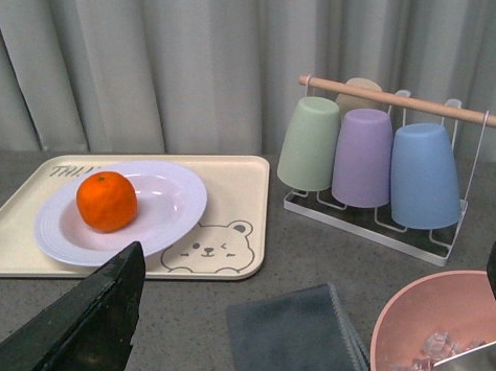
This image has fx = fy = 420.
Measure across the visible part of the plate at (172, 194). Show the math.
True span ≈ 21.9 cm
Edge pixels: (35, 229), (206, 193)
Span in the image = √((206 - 35)² + (229 - 193)²) = 175 px
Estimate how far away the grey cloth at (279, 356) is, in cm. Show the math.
True span ≈ 12.1 cm
Edge pixels: (236, 367), (359, 338)
Span in the image = √((359 - 236)² + (367 - 338)²) = 126 px
Depth = focal length × true span / span in the image = 420 × 12.1 / 126 = 40.3 cm
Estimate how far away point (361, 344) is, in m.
0.398
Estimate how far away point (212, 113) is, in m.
0.697
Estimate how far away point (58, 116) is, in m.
0.715
